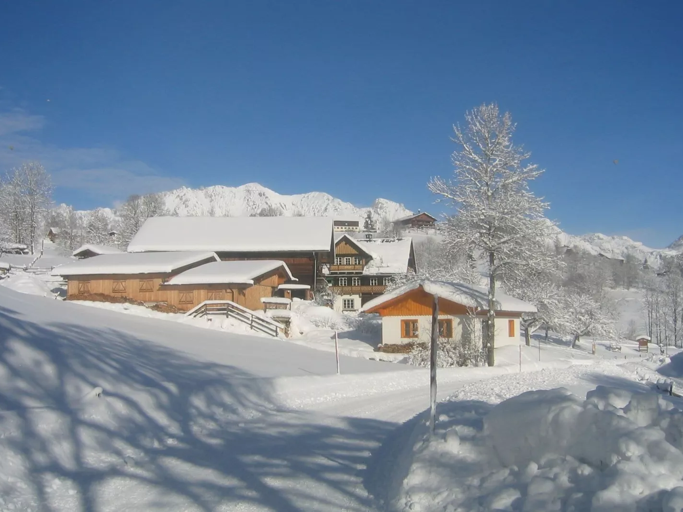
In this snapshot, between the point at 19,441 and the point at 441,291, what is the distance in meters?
25.8

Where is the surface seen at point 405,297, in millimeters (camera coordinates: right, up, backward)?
(3886, -2527, -31806)

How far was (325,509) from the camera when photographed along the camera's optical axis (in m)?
5.33

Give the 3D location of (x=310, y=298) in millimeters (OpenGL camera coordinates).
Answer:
(-2951, -4046, -49875)

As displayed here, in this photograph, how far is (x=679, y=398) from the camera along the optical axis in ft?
53.9

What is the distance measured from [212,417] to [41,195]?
68504 millimetres

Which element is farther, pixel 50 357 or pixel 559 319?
pixel 559 319

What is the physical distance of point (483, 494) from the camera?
15.4 ft

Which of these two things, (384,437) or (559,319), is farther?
(559,319)

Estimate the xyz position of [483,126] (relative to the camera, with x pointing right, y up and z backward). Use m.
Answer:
(6.58, 5.98, -24.11)

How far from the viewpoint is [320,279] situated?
53.8 m

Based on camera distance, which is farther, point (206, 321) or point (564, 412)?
point (206, 321)

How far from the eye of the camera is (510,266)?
24.5 m

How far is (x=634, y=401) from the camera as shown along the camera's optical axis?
4.82 metres

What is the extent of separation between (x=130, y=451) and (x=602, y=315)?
54573mm

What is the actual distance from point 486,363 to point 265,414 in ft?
58.4

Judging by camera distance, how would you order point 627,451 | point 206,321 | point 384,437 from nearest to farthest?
1. point 627,451
2. point 384,437
3. point 206,321

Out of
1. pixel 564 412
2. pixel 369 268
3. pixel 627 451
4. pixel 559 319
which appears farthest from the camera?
pixel 369 268

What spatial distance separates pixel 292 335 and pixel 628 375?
18832 mm

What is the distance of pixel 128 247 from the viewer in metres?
48.0

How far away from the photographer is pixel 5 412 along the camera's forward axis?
7.10 meters

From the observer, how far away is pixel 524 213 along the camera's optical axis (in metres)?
23.7

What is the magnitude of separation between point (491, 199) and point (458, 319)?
936cm
